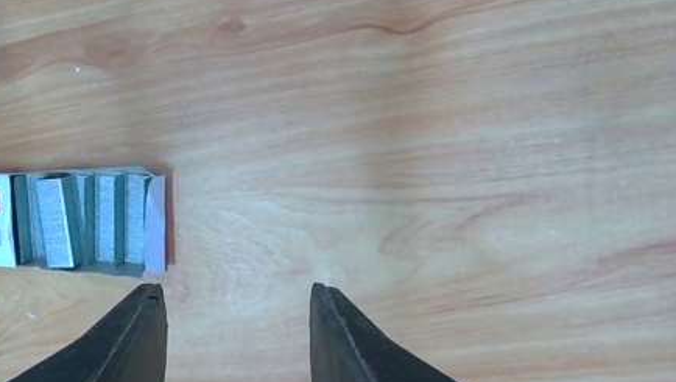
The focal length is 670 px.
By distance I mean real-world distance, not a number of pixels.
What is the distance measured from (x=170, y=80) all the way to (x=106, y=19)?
0.034 meters

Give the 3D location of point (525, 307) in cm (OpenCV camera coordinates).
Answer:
(6.3, 4.1, 24.0)

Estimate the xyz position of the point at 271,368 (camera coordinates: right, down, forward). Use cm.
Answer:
(-2.6, 6.9, 25.7)

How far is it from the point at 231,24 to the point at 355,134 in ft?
0.195

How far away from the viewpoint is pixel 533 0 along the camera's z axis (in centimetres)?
22.5

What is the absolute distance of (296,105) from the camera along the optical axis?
24.0cm

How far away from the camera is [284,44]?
23.7 cm

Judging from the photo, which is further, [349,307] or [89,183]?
[89,183]

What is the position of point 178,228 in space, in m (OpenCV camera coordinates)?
(-0.062, 0.014, 0.253)

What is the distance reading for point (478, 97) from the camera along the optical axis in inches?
9.11

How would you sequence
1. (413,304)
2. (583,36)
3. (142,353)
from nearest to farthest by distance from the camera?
1. (142,353)
2. (583,36)
3. (413,304)

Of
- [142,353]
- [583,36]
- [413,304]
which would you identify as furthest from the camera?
[413,304]

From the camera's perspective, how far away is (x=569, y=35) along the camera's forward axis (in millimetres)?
225

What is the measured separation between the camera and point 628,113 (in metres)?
0.226

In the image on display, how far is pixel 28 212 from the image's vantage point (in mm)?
256

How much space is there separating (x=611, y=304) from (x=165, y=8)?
18.5cm

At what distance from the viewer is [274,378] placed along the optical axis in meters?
0.257

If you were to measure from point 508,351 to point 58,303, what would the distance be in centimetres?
17.8

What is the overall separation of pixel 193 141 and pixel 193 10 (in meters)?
0.047

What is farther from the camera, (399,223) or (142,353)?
(399,223)

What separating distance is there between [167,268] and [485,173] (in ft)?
0.403

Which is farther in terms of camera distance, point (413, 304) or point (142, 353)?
point (413, 304)

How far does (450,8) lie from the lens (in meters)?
0.228
